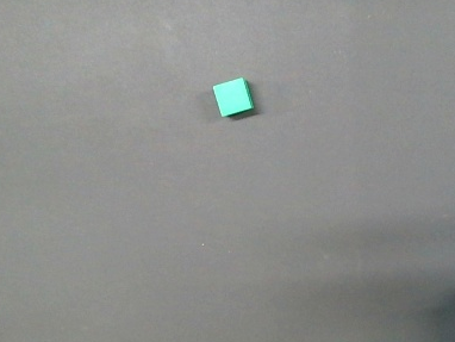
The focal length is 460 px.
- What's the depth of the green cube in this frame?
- I'd estimate 51.7 cm.
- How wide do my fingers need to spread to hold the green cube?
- It measures about 3.8 cm.
